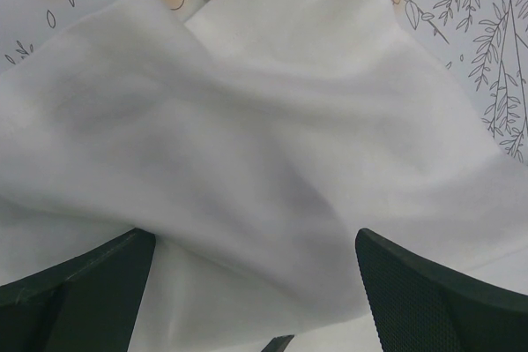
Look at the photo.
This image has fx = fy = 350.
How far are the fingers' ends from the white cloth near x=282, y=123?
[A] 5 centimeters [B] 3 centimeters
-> [A]
